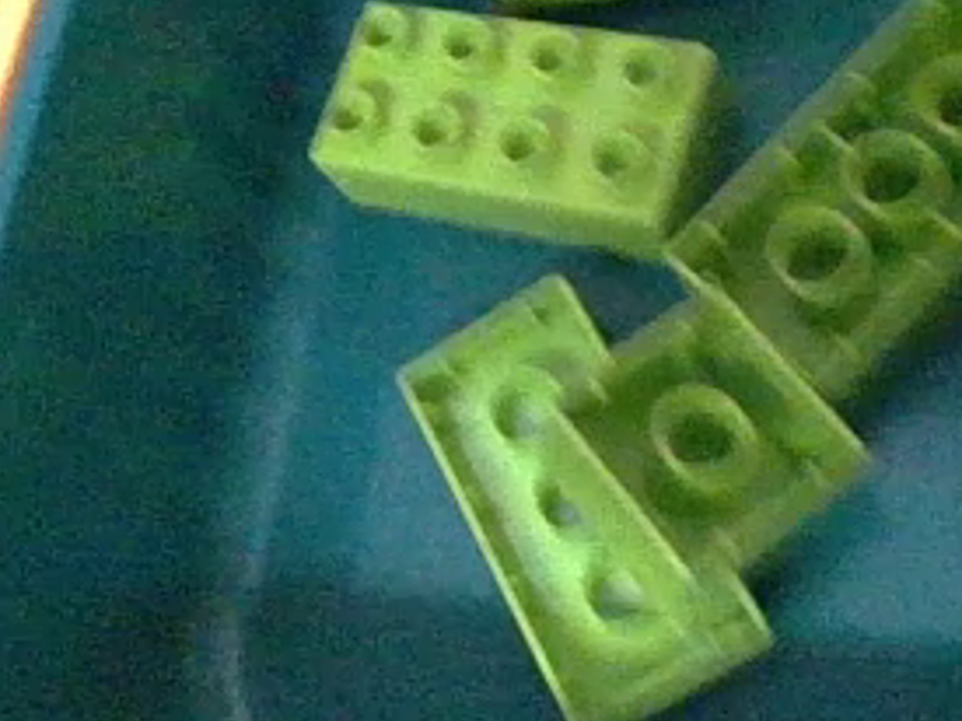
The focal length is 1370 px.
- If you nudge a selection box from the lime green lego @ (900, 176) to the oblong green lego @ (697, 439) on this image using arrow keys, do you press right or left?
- Left
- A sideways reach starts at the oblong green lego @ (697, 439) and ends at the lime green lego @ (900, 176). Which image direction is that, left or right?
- Right
